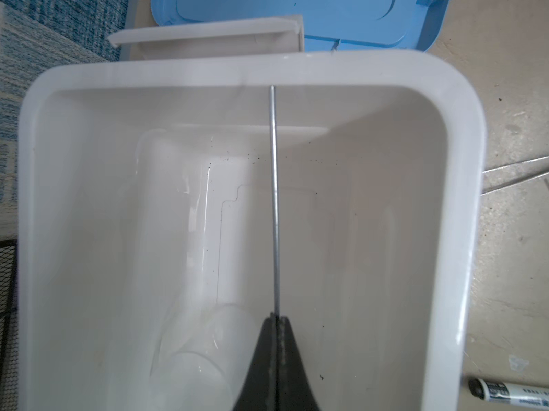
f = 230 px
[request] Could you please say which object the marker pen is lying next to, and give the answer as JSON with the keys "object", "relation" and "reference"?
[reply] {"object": "marker pen", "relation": "next to", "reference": "white bin"}
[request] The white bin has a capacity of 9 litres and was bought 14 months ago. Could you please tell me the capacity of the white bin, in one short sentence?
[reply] The white bin has a capacity of 9 litres.
[request] How far does the white bin at (462, 213) lie from the point of view of this shot? [centimeters]
[reply] 8.5 centimetres
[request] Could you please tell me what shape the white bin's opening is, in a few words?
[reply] Rectangular with rounded corners
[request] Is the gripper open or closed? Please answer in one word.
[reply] Closed
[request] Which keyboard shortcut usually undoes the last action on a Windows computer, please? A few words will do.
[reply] Ctrl + Z
[request] Please estimate how far the white bin at (462, 213) lies from pixel (456, 73). [centimeters]
[reply] 4.8 centimetres
